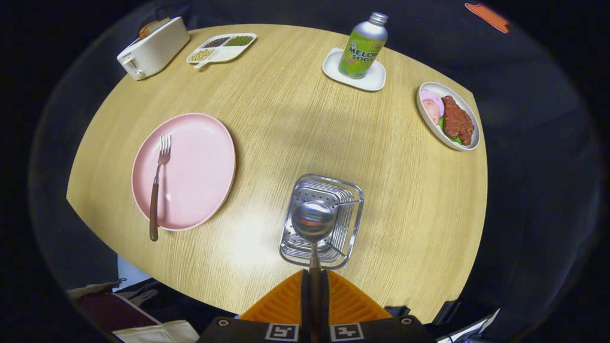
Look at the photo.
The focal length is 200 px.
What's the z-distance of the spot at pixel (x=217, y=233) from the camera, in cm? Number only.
25.7

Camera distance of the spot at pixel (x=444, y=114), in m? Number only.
0.336

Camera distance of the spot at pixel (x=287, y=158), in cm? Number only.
29.7

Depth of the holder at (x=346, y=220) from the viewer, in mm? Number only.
271

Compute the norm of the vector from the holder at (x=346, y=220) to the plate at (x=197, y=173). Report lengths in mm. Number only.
243

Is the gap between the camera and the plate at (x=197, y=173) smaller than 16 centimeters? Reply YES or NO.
NO.

